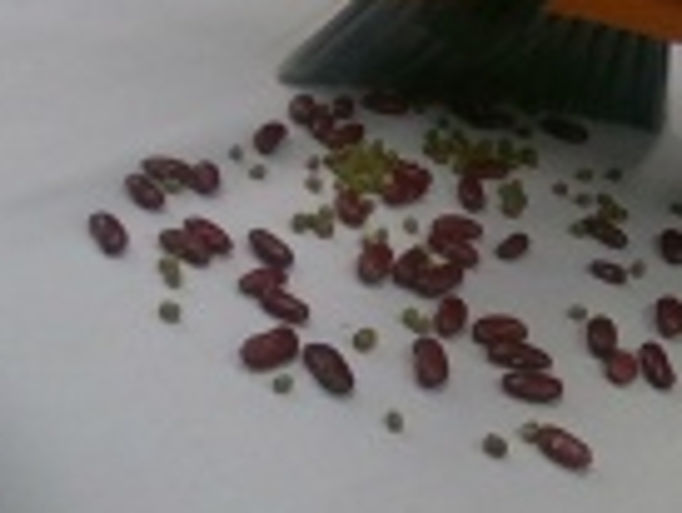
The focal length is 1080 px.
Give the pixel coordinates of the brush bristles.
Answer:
(480, 52)

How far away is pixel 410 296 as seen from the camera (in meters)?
0.298

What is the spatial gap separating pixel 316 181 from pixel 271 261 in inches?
1.78

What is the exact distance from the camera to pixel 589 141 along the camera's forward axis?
0.398 metres

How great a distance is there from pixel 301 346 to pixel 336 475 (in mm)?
43

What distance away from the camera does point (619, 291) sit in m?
0.322

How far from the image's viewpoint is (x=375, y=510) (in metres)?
0.233

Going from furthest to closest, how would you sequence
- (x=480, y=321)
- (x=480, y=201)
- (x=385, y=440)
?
(x=480, y=201)
(x=480, y=321)
(x=385, y=440)

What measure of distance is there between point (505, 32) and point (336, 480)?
0.544 feet

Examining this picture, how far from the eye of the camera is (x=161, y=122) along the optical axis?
350 mm

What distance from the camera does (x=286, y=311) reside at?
279mm

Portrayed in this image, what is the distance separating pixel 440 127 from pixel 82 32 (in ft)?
0.439

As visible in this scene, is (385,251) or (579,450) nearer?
(579,450)

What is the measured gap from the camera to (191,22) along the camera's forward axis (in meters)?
0.418

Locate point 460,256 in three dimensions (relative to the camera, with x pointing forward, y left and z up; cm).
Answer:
(31.6, -3.4, 0.0)

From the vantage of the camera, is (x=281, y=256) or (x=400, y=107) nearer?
(x=281, y=256)

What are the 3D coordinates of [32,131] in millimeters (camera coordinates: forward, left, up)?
(331, 95, 38)

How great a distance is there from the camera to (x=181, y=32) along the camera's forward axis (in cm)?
40.8

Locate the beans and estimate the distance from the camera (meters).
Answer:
(420, 261), 0.305 meters
